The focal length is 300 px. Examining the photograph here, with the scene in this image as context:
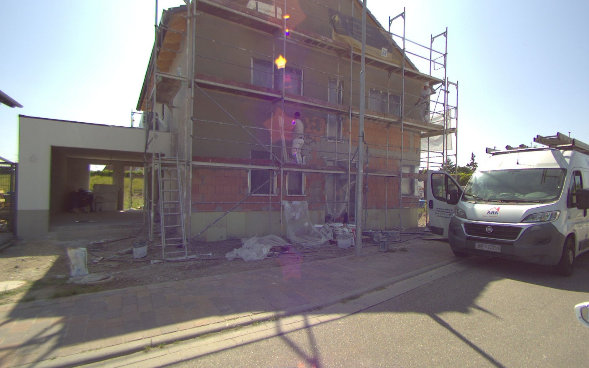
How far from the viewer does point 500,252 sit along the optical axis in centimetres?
563

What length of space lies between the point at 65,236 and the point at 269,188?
587cm

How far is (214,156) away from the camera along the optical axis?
7882 mm

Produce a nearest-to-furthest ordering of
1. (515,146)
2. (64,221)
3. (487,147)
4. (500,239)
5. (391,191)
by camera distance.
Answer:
1. (500,239)
2. (515,146)
3. (487,147)
4. (64,221)
5. (391,191)

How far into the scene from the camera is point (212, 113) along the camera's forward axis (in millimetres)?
8770

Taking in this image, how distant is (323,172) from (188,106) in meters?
4.98

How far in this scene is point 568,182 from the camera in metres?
6.44

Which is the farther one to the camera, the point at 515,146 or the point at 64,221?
the point at 64,221

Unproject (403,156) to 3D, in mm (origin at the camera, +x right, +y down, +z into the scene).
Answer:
(4665, -1251, 13163)

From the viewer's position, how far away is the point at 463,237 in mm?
6160

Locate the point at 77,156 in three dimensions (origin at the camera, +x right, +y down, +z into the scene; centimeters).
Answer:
(-1098, -143, 1514)

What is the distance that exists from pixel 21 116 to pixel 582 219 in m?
13.7

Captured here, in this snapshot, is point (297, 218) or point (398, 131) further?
point (398, 131)

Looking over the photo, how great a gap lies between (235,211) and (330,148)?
13.6 feet

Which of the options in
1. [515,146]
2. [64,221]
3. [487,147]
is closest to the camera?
[515,146]

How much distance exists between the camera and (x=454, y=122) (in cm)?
1322

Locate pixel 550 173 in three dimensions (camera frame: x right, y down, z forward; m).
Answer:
(5.65, -0.27, 6.72)

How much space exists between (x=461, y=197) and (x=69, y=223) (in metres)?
10.6

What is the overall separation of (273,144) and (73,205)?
10.2m

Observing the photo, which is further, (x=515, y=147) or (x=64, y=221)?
(x=64, y=221)

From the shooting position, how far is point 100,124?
9062 millimetres

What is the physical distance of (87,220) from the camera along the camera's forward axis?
9.69m

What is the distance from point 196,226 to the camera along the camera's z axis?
8.64 m
